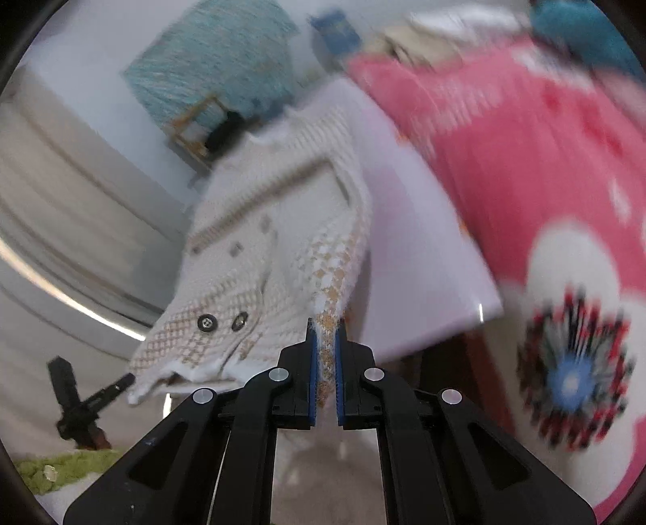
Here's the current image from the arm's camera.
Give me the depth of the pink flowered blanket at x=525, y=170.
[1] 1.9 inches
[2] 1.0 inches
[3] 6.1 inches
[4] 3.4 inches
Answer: 3
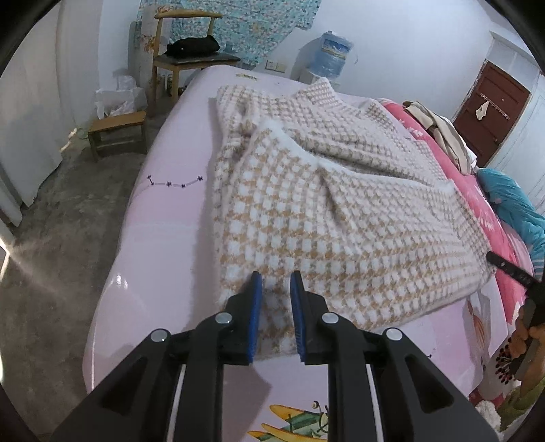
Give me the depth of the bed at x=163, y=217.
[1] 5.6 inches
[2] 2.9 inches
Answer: 1
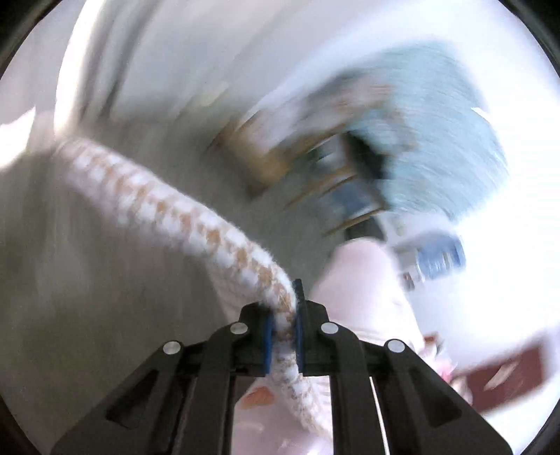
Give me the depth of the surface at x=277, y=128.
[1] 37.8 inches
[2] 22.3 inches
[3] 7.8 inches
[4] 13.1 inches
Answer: 1
